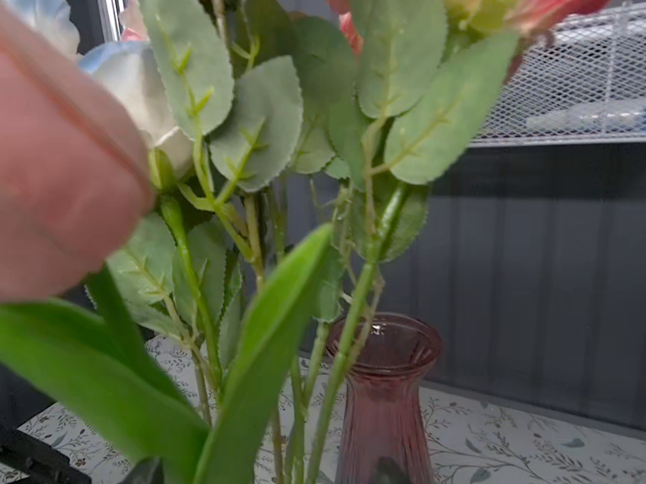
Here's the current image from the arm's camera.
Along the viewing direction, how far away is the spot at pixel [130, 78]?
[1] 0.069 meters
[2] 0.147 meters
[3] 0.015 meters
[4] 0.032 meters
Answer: 2
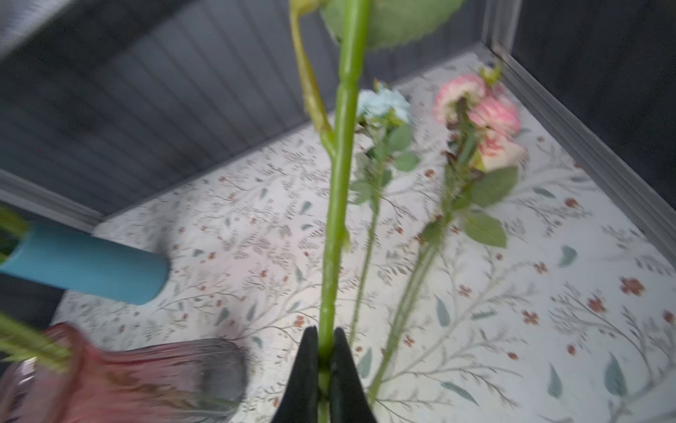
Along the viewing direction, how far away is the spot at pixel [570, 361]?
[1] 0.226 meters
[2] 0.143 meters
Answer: 1
